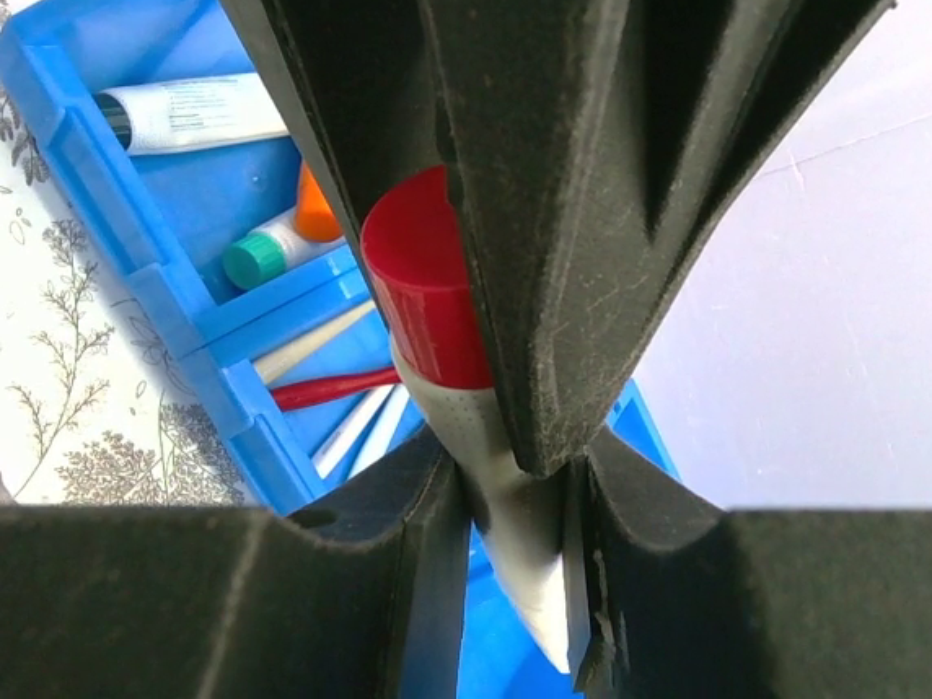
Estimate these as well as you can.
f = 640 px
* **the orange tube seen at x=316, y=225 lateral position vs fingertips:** left: 4.5 inches
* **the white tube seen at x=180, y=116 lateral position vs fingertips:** left: 7.1 inches
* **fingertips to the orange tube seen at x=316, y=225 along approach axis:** 7.4 inches
